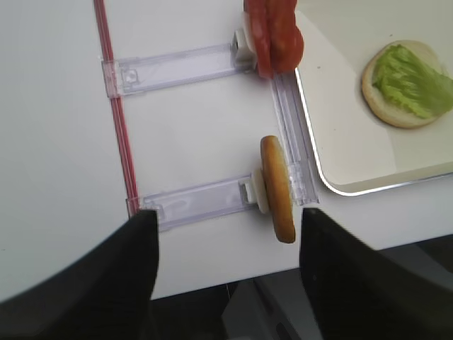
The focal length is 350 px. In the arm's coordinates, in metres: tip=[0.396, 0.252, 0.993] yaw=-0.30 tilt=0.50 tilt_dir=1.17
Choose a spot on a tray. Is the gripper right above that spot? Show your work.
Tray: pixel (364, 155)
Going straight down, the gripper lands at: (215, 209)
Error right in the image ≈ 0.153 m
Error up in the image ≈ 0.053 m
Image right, in the arm's axes = (cos(yaw), sin(yaw)) = (cos(-0.30), sin(-0.30)) = (0.955, -0.296)
Image up, in the arm's axes = (-sin(yaw), cos(yaw)) = (0.296, 0.955)
Move = error right × image right + error up × image up = 0.153 × (0.955, -0.296) + 0.053 × (0.296, 0.955) = (0.162, 0.005) m
New position = tip + move = (0.396, 0.252) + (0.162, 0.005) = (0.558, 0.257) m
Distance to move = √(0.162² + 0.005²) = 0.162 m
Lined up (within 0.02 m)? 0.162 ≥ 0.02, so no
